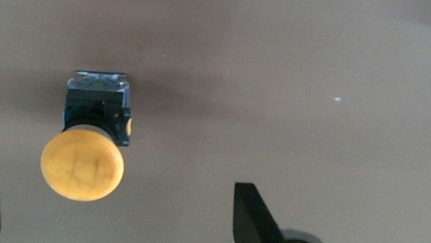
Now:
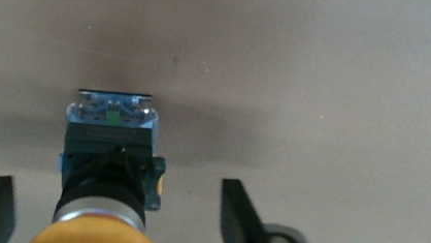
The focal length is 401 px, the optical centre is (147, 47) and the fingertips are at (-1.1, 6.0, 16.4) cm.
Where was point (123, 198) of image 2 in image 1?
[100, 126]
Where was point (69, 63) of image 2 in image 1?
[67, 51]
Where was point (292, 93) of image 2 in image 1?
[224, 70]
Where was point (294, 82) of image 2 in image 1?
[225, 62]
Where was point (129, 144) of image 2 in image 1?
[107, 100]
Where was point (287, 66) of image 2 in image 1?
[219, 51]
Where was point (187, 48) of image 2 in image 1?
[149, 40]
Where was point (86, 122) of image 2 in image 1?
[80, 88]
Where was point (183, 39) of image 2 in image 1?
[146, 35]
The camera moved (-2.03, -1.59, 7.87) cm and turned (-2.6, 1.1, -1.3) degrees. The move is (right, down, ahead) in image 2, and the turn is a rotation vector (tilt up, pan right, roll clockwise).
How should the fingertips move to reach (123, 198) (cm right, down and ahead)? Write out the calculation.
Match in image 1: (100, 126)
Lens distortion: small
With the camera's turn undone = (100, 126) rotated by (2.6, -1.1, 1.3) degrees = (91, 106)
Parallax in y = 106 - 198 = -92 px
Pixels from centre = 106 - 47 = 59 px
Depth = (focal length * move down - pixels from centre * move ahead) / parallax = (401 * (-1.59) - 59 * 7.87) / (-92) = (-637.59 - 464.33) / (-92) = -1101.92 / (-92) = 12.0 cm
Right of the camera = (x - centre x) * depth / focal length = (123 - 147) * 12.0 / 401 = -0.7 cm
Down from the camera = (y - centre y) * depth / focal length = (198 - 47) * 12.0 / 401 = 4.5 cm
From the fingertips = (right, down, depth) - fingertips = (-0.7, 4.5, 12.0) - (-1.1, 6.0, 16.4) = (0.4, -1.5, -4.4) cm
Between the fingers? no
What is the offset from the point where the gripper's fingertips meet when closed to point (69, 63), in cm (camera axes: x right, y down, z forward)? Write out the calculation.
Match in image 1: (67, 51)
Lens distortion: small
With the camera's turn undone = (67, 51) rotated by (2.6, -1.1, 1.3) degrees = (59, 31)
Parallax in y = 31 - 63 = -32 px
Pixels from centre = 31 - 47 = -16 px
Depth = (focal length * move down - pixels from centre * move ahead) / parallax = (401 * (-1.59) - (-16) * 7.87) / (-32) = (-637.59 - (-125.92)) / (-32) = -511.67 / (-32) = 16.0 cm
Right of the camera = (x - centre x) * depth / focal length = (69 - 147) * 16.0 / 401 = -3.1 cm
Down from the camera = (y - centre y) * depth / focal length = (63 - 47) * 16.0 / 401 = 0.6 cm
From the fingertips = (right, down, depth) - fingertips = (-3.1, 0.6, 16.0) - (-1.1, 6.0, 16.4) = (-2.0, -5.4, -0.4) cm
Between the fingers? no
